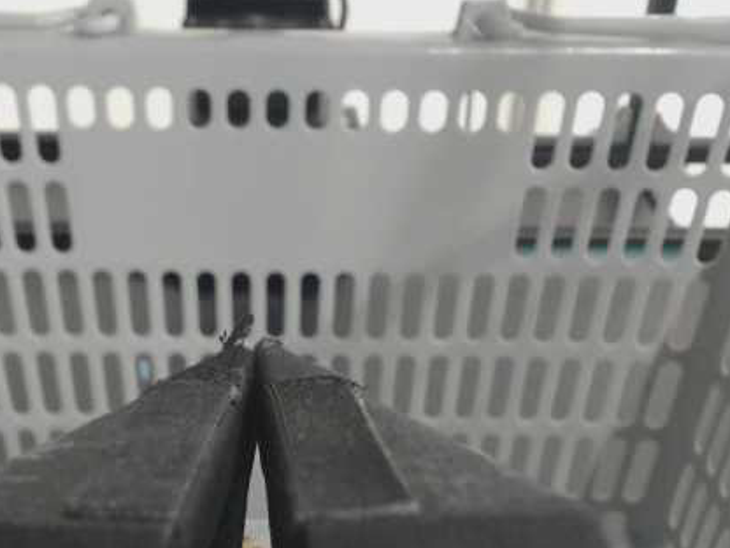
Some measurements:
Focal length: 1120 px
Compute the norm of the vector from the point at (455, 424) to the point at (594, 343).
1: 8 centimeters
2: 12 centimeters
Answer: 1
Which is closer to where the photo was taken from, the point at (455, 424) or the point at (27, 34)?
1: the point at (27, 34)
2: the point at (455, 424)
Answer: 1
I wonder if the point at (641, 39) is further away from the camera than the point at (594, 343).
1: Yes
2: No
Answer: 2
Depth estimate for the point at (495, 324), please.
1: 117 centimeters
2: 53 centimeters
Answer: 2
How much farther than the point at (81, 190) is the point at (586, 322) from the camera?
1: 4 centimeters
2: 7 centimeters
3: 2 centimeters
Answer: 2
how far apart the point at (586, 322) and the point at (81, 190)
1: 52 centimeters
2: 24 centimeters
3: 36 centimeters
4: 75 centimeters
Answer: 2
